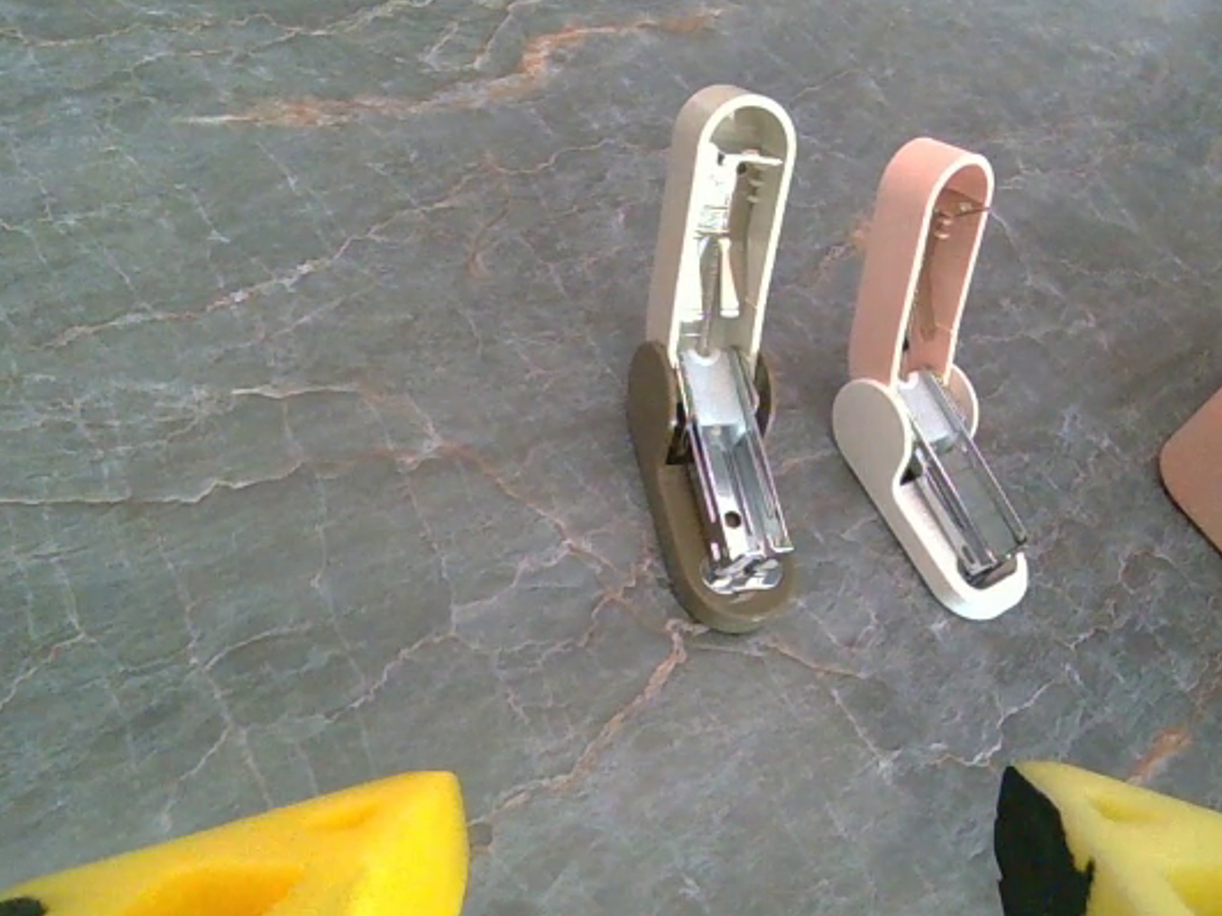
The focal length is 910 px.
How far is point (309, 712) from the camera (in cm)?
16.0
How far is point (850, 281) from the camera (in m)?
0.27
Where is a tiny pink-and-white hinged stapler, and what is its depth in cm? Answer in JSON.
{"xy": [905, 413], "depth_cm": 21.6}
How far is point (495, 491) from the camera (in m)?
0.20
